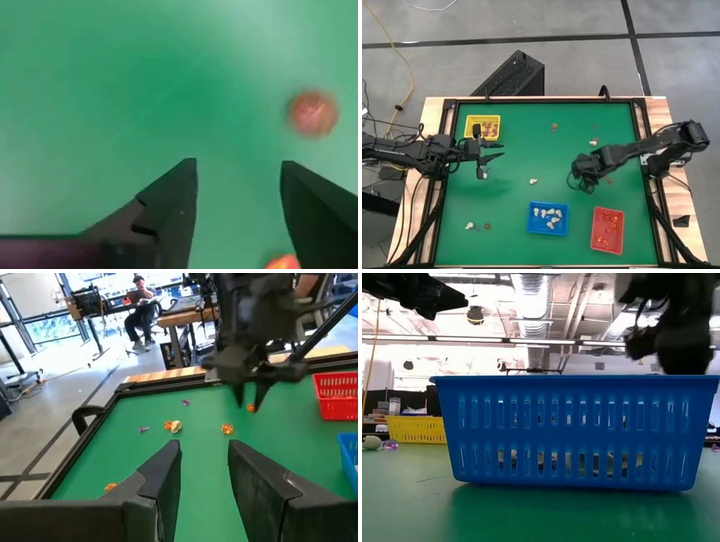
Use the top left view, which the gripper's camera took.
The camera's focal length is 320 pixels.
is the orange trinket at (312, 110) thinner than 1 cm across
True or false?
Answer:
false
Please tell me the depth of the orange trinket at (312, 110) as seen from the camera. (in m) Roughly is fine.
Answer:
0.17
